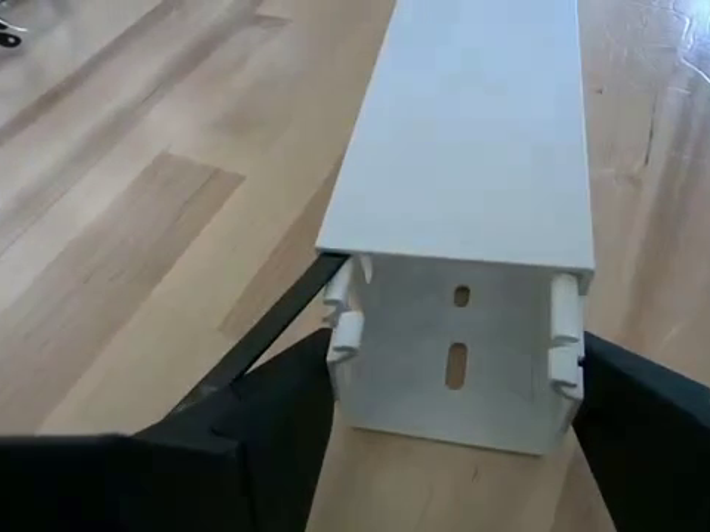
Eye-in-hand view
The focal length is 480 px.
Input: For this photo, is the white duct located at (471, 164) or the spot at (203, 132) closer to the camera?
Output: The white duct located at (471, 164)
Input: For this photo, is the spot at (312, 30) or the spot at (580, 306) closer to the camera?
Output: The spot at (580, 306)
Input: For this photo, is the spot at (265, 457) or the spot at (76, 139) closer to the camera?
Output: The spot at (265, 457)
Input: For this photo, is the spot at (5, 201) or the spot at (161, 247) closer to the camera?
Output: The spot at (161, 247)
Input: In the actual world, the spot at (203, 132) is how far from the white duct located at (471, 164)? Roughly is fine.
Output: ~14 cm
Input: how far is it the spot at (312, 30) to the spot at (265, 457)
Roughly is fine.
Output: ~21 cm
